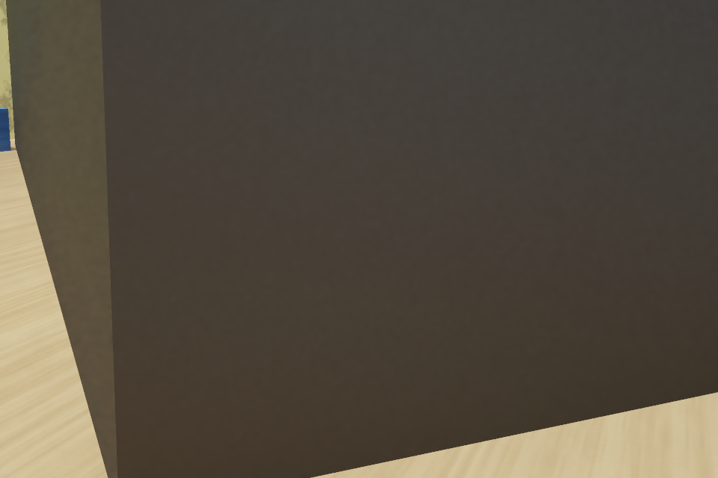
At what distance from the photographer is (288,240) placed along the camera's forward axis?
113 mm

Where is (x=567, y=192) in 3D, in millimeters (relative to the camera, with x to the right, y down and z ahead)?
(36, -8, 133)

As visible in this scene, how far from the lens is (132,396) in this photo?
0.108m

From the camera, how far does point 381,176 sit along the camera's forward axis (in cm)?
11.7

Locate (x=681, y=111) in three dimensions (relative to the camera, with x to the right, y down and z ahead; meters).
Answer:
(0.058, -0.023, 0.140)

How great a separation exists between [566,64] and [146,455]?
0.292 ft

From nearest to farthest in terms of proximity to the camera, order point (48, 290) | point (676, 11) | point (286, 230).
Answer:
point (286, 230), point (676, 11), point (48, 290)

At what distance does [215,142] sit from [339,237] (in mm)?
24

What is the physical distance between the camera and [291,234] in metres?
0.113

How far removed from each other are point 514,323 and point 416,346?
2.0 centimetres

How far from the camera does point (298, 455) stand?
122 millimetres

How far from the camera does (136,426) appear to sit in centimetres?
11.0

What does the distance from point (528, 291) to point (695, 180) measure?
0.041m

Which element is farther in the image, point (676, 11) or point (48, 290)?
point (48, 290)

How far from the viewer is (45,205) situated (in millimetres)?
223

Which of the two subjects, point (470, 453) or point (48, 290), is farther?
point (48, 290)

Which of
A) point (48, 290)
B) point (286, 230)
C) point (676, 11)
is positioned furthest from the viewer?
point (48, 290)

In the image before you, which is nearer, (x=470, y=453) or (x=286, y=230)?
(x=286, y=230)

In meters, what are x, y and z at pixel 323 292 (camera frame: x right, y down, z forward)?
(-0.005, 0.008, 0.117)

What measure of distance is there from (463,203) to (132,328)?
2.13 inches

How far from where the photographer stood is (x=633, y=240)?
5.60 inches

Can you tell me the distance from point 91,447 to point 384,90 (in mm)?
77

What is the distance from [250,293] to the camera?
11.2 cm
